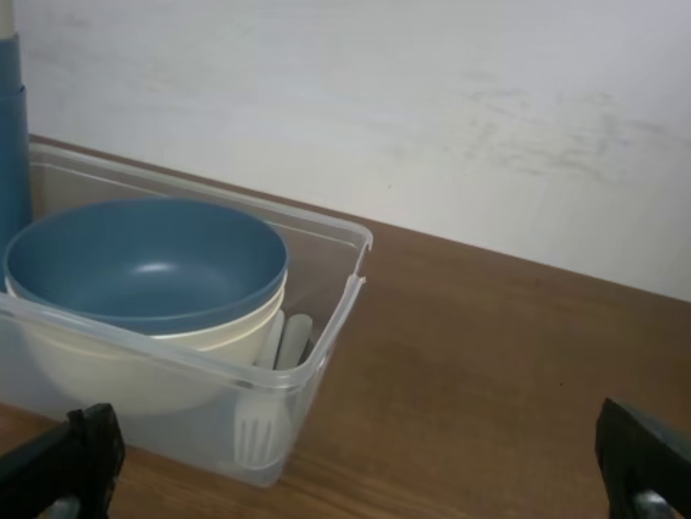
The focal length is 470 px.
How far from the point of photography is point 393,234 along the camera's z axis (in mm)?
611

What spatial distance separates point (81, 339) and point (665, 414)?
43.7cm

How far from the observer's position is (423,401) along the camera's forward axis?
35.3 cm

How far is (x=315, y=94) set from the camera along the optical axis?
22.99 inches

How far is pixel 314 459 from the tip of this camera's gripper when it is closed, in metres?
0.219

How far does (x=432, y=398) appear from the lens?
1.170 ft

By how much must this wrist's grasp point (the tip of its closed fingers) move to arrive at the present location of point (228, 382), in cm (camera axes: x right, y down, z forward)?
(-5.5, 2.3, 12.4)

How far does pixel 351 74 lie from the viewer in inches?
22.15

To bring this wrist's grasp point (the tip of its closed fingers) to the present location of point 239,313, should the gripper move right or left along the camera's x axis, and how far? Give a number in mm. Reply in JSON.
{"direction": "left", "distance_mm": 61}

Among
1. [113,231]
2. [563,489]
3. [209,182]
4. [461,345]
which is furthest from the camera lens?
[209,182]

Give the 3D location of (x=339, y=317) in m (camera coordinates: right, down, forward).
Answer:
(-0.004, 0.033, 0.261)

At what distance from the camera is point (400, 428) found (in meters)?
0.326

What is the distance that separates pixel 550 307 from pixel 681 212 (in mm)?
206

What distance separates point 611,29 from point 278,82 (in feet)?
1.243

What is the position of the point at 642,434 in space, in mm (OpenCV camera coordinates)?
(51, 30, 80)

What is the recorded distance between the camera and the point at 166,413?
0.248 m

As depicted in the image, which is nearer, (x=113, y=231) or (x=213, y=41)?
(x=113, y=231)

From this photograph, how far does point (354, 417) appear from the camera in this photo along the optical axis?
0.328m

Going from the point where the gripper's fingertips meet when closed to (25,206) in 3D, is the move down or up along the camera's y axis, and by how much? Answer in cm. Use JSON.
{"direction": "up", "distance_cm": 7.0}

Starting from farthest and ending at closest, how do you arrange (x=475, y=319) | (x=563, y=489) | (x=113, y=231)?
1. (x=475, y=319)
2. (x=113, y=231)
3. (x=563, y=489)

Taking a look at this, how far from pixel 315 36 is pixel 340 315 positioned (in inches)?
16.34

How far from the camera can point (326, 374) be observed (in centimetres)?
36.0

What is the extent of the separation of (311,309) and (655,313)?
0.418m

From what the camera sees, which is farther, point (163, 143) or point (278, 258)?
point (163, 143)

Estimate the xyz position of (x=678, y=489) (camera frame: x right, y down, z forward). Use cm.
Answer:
(5.1, 3.5, 7.1)

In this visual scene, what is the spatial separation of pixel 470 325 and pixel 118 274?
31.4 cm

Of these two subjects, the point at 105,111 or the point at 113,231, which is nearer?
the point at 113,231
